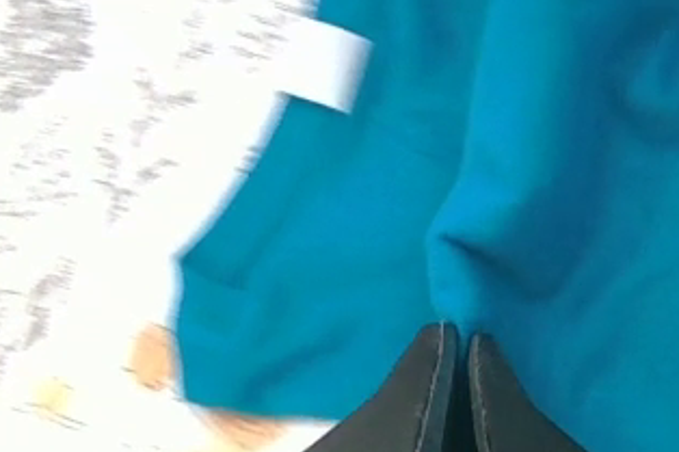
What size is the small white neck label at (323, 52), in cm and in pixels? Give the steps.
True span ≈ 2.6 cm
Edges: (309, 100), (332, 26)
Span in pixels = √((332 − 309)² + (100 − 26)²) = 77 px
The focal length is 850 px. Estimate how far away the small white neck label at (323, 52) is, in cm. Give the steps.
Distance = focal length × true span / span in pixels = 850 × 2.6 / 77 = 28.7 cm
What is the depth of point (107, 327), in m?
0.270
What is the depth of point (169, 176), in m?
0.281
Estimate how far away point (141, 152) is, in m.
0.287
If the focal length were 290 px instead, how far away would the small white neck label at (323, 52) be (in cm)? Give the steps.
Distance = focal length × true span / span in pixels = 290 × 2.6 / 77 = 9.8 cm
